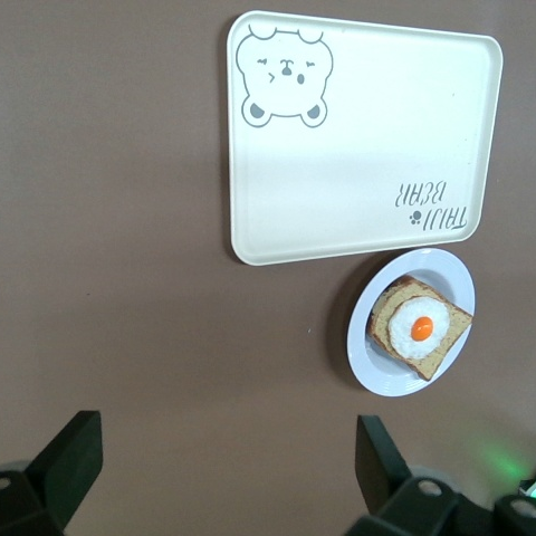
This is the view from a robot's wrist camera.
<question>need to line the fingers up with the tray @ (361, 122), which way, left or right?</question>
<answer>right</answer>
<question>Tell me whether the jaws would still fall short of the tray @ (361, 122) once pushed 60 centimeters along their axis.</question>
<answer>no</answer>
